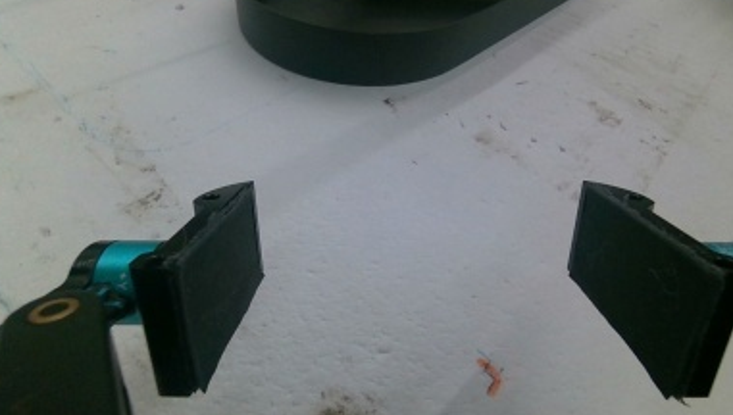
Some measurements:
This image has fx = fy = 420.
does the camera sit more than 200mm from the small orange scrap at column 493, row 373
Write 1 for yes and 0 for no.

0

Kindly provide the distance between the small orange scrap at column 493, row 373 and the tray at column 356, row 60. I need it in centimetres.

Roughly 16.0cm

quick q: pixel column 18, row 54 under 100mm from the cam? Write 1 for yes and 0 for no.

0

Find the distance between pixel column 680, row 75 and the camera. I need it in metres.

Roughly 0.261m

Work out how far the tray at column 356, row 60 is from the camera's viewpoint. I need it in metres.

Roughly 0.215m

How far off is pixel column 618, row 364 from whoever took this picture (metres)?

Roughly 0.136m

